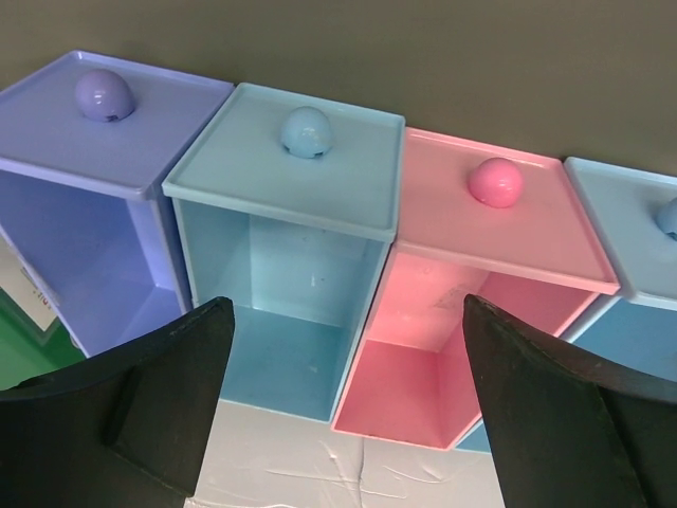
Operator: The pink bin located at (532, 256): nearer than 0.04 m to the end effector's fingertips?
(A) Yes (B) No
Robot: (B)
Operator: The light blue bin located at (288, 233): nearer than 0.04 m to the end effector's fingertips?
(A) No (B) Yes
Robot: (A)
